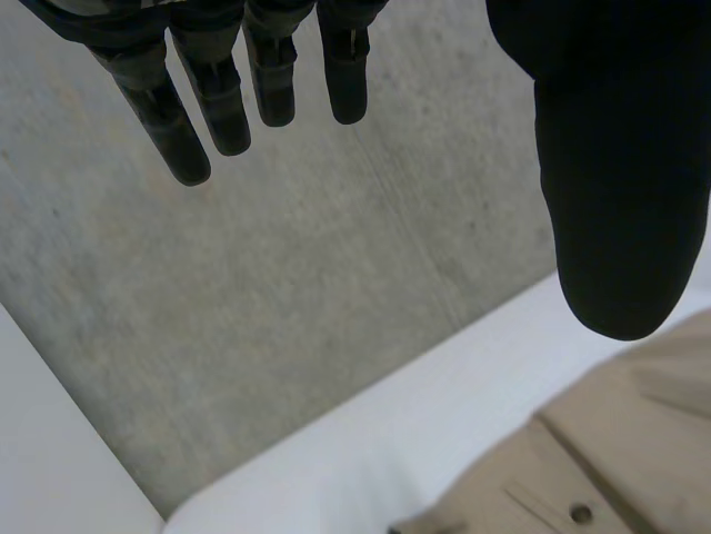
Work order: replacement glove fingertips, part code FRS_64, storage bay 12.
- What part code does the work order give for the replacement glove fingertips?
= FRS_64
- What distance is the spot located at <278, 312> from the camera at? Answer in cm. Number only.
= 68.7
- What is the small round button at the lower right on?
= The small round button is on the tan cloth.
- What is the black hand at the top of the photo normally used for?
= It is normally used for gripping and holding objects.
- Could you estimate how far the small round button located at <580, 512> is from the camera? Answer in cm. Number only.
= 33.3
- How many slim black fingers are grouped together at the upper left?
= There are four slim black fingers at the upper left.
